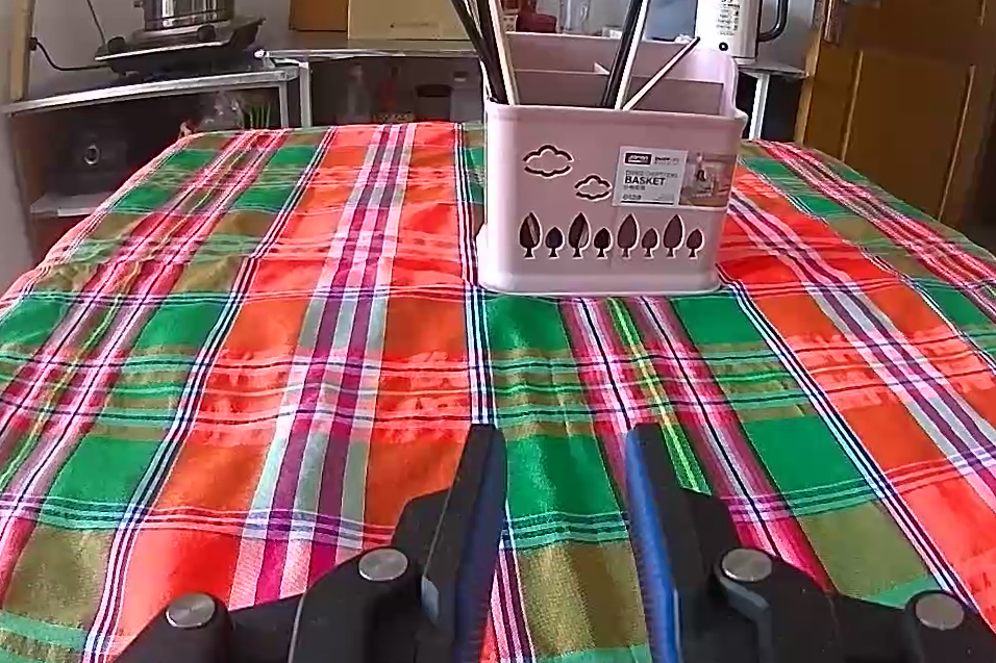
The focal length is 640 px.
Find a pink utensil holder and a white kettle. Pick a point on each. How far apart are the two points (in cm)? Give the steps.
Pink utensil holder: at (598, 199), depth ≈ 35.2 cm
White kettle: at (731, 1), depth ≈ 127.3 cm
Difference in the image plane ≈ 64.9 cm
Depth difference = 127.3 − 35.2 = 92.1 cm
Total distance = √(difference in the image plane² + depth difference²) = √(64.9² + 92.1²) = 112.7 cm
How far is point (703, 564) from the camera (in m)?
0.077
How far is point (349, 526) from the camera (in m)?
0.203
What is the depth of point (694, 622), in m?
0.068
